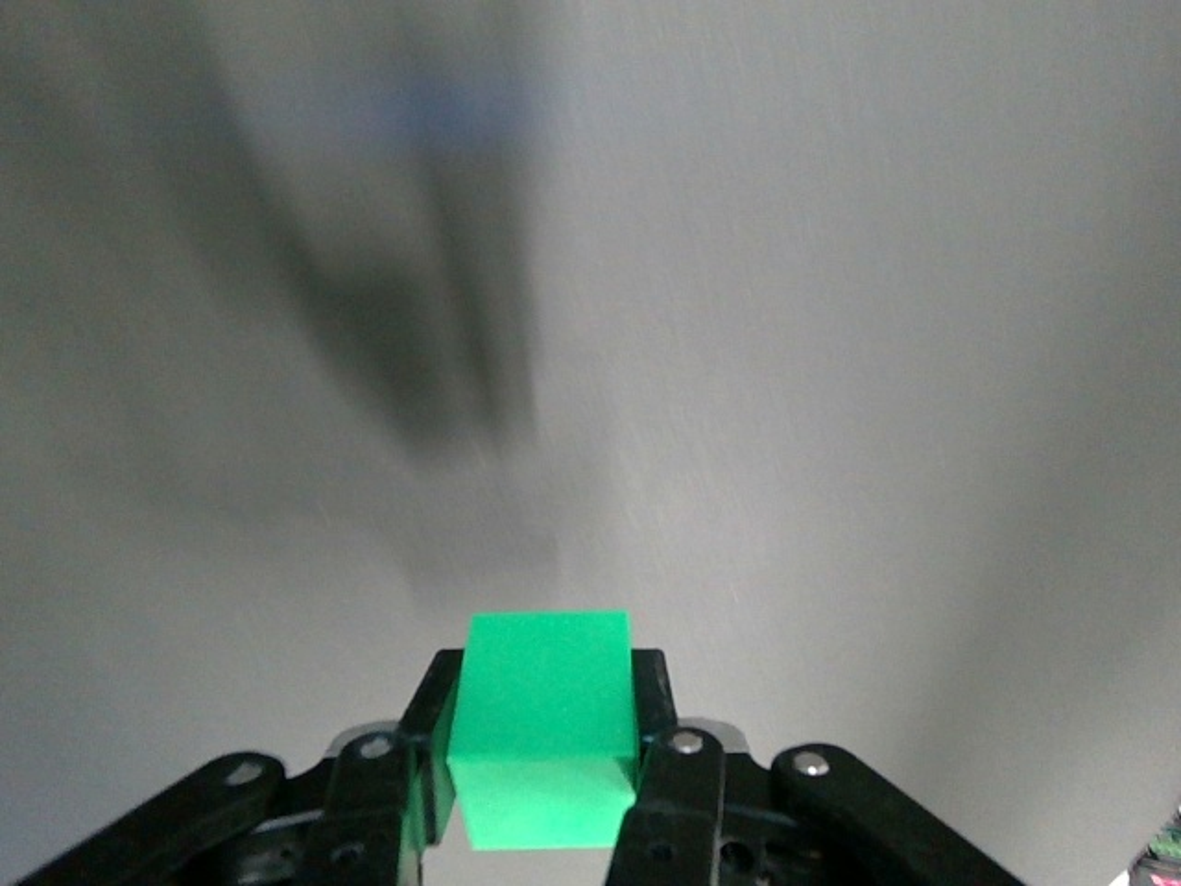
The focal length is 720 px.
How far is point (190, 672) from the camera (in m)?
0.228
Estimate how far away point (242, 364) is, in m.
0.169
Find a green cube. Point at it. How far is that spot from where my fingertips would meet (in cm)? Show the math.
Where the fingertips would meet: at (551, 721), depth ≈ 16.4 cm
Green cube: at (545, 722), depth ≈ 13.3 cm
Ahead = object depth − fingertip depth = 13.3 − 16.4 = -3.1 cm
Right of the fingertips ≈ 0.1 cm
Down from the fingertips ≈ -1.2 cm
Total distance = √(ahead² + right² + down²) = √((-3.1)² + 0.1² + (-1.2)²) = 3.3 cm
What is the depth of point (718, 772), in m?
0.110
